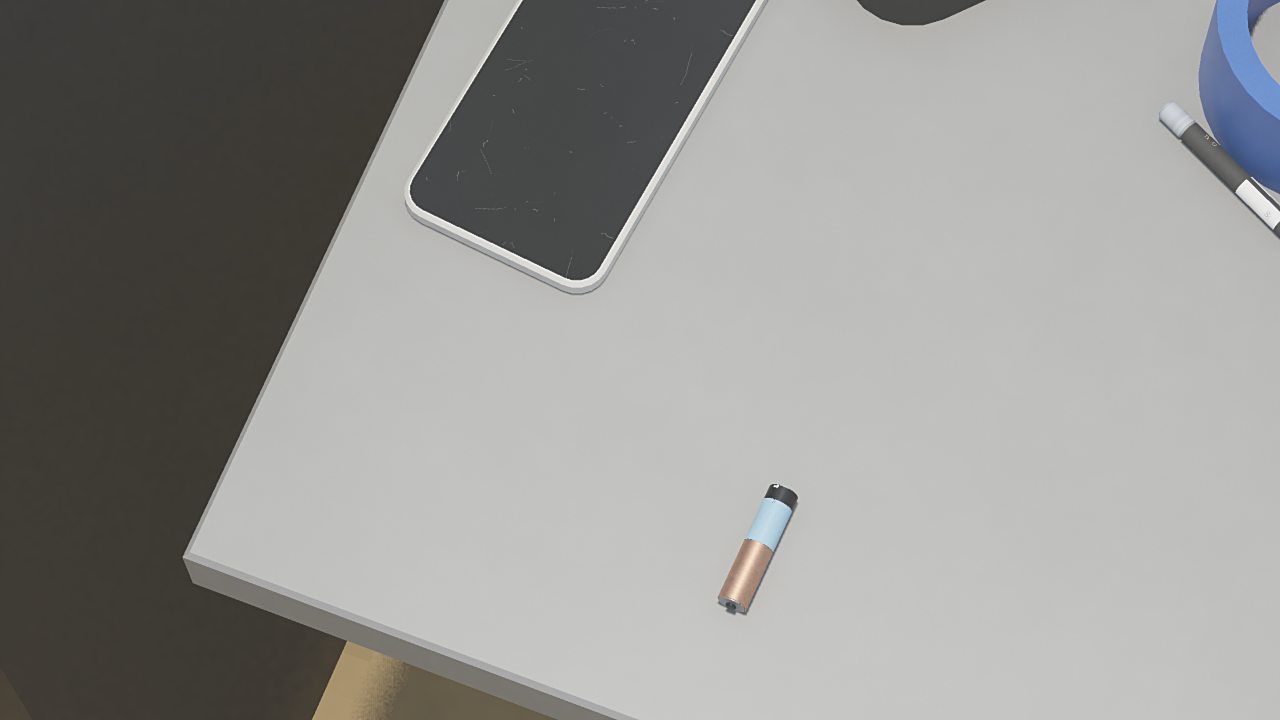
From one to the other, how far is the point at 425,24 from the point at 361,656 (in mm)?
446

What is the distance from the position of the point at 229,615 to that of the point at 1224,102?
2.201ft

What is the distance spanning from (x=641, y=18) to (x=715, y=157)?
0.190ft

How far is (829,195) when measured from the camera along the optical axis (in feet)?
3.959

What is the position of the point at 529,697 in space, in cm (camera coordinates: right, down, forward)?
(-3.7, 11.3, 115.2)

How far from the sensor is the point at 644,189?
1.200 m

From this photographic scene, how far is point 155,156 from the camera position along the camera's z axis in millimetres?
1333

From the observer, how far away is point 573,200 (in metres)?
1.199

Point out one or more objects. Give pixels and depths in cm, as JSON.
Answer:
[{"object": "battery", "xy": [757, 548], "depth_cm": 114.5}]

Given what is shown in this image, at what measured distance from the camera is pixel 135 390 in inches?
55.56

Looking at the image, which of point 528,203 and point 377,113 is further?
point 377,113

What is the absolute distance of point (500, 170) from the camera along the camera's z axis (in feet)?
3.949

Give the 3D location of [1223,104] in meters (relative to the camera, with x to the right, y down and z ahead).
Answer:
(0.201, -0.088, 1.191)

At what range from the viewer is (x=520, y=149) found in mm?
1207

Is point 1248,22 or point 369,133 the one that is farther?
point 369,133

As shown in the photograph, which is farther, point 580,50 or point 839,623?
point 580,50

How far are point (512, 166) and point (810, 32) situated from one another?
0.120 meters

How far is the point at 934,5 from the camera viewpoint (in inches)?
48.08
